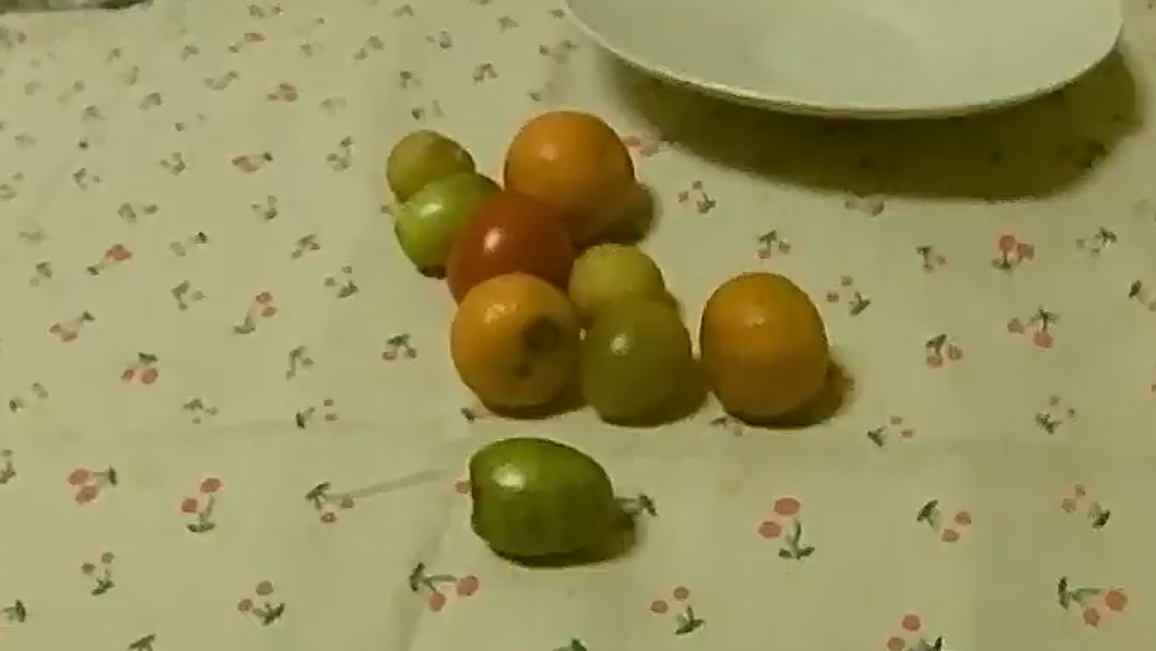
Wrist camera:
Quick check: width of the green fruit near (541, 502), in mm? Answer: 32
